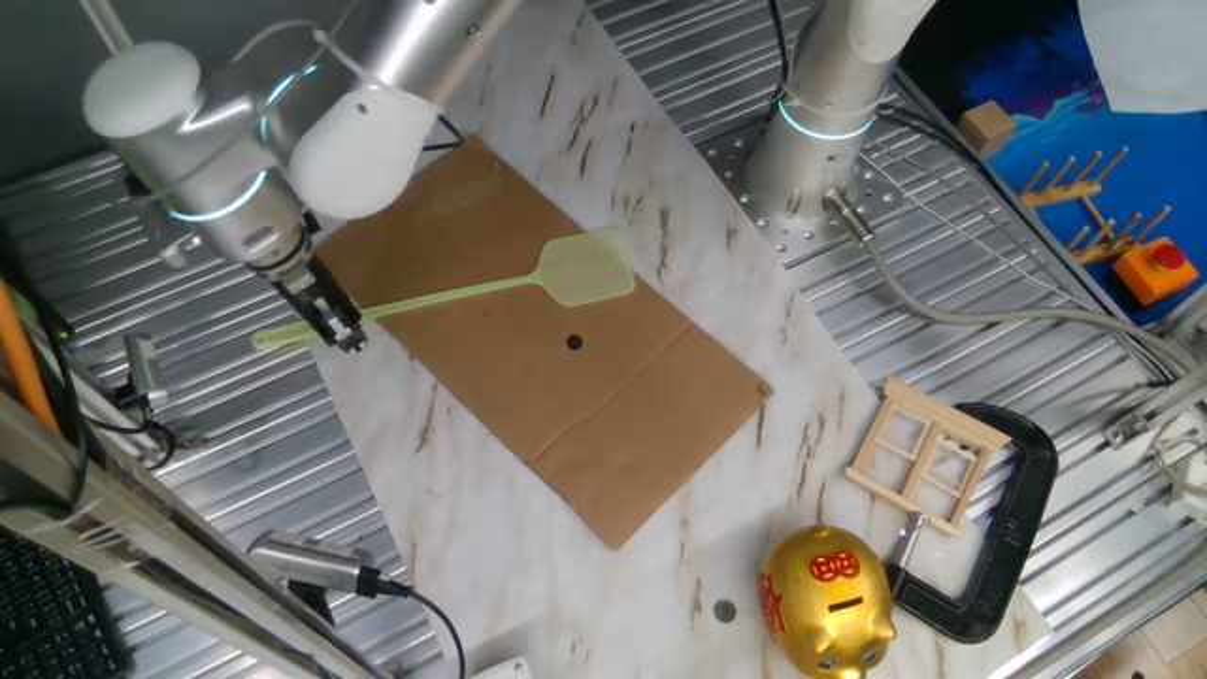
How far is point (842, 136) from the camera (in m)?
1.077
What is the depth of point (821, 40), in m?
0.973
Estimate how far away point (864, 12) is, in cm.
89.0
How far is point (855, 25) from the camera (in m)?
0.914
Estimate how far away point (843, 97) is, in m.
1.016
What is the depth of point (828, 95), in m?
1.018
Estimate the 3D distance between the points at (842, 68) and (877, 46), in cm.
4.7
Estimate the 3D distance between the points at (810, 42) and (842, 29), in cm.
5.9
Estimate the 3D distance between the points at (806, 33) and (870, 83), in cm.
9.5
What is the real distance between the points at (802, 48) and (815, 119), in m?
0.090
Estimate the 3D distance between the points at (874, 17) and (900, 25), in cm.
4.9
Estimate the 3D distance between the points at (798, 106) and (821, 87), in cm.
4.8
